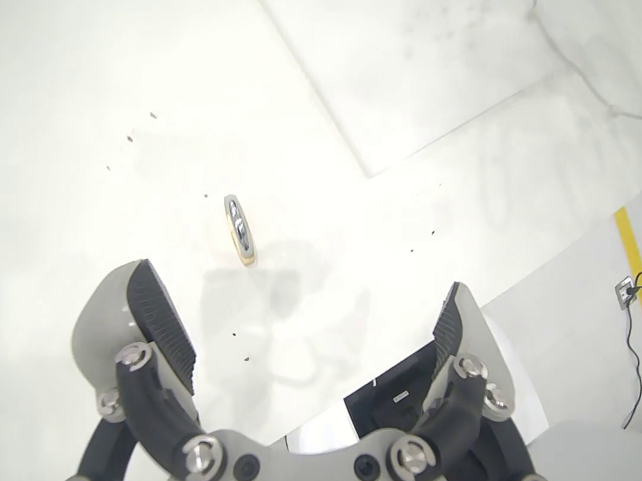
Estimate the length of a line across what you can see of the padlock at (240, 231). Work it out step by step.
Physical size ≈ 5.3 cm
Edges: (228, 195), (251, 265)
Size in pixels = √((251 - 228)² + (265 - 195)²) = 74 px
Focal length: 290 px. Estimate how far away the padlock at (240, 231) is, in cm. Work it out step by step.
Distance from the camera = focal length · physical size / size in pixels = 290 · 5.3 / 74 = 20.8 cm
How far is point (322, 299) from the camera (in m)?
0.23
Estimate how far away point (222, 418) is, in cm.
21.6
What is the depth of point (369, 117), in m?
0.23
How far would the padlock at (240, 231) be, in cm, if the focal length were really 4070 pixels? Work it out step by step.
Distance from the camera = focal length · physical size / size in pixels = 4070 · 5.3 / 74 = 291.5 cm
